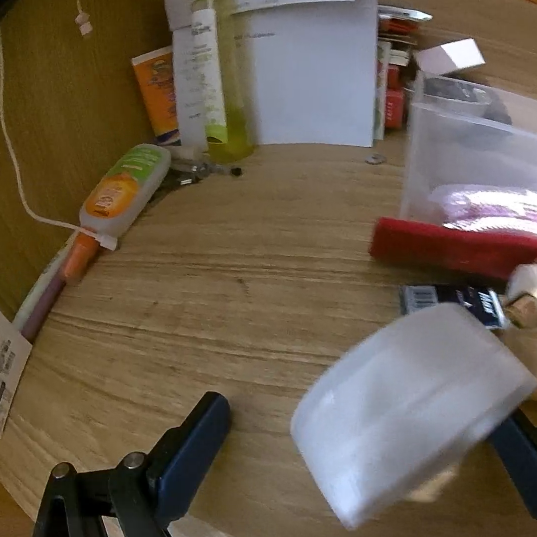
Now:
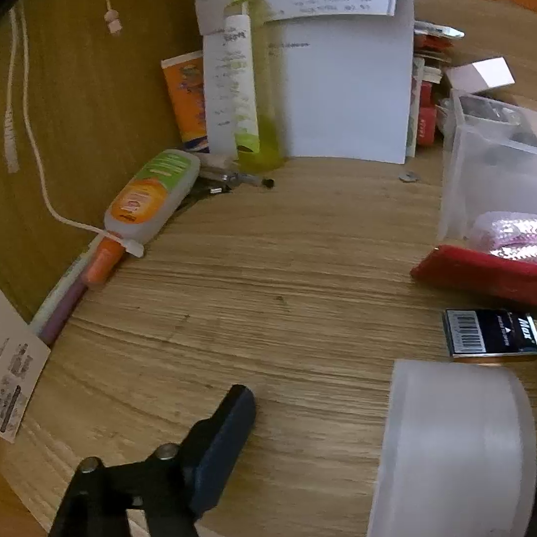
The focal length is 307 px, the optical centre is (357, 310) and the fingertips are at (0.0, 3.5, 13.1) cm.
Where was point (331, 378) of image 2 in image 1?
[289, 355]
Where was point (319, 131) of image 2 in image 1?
[287, 118]
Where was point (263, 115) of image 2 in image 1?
[231, 106]
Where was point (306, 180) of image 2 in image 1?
[273, 166]
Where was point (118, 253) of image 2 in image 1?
[93, 247]
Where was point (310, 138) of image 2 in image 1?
[278, 125]
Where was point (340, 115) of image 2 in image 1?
[306, 101]
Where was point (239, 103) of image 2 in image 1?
[207, 95]
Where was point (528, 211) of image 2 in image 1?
[483, 183]
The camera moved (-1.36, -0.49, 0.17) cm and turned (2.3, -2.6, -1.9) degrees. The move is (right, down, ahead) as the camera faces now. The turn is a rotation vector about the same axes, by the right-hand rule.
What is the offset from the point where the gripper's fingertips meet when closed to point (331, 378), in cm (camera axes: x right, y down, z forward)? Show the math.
In image 1: (289, 355)
Lens distortion: small
Without the rotation = (289, 355) rotated by (-2.3, 2.6, 1.9) degrees = (301, 365)
Disparity in x = 301 - 331 = -30 px
Pixels from centre = 301 - 357 = -56 px
Depth = (focal length * move right - pixels from centre * move ahead) / disparity = (307 * (-1.36) - (-56) * 0.17) / (-30) = (-417.52 - (-9.52)) / (-30) = -408 / (-30) = 13.6 cm
Right of the camera = (x - centre x) * depth / focal length = (331 - 357) * 13.6 / 307 = -1.2 cm
Down from the camera = (y - centre y) * depth / focal length = (378 - 310) * 13.6 / 307 = 3.0 cm
Offset = (right, down, depth) - fingertips = (-1.2, 3.0, 13.6) - (0.0, 3.5, 13.1) = (-1.2, -0.5, 0.5) cm
Between the fingers? maybe
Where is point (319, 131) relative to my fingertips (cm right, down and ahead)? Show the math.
In image 1: (287, 118)
Lens distortion: too large to triangulate
Estimated depth ~ 26.3 cm
Right of the camera ~ -3.7 cm
Down from the camera ~ -17.5 cm
Offset = (right, down, depth) - fingertips = (-3.7, -17.5, 26.3) - (0.0, 3.5, 13.1) = (-3.7, -21.0, 13.2) cm
Between the fingers? no
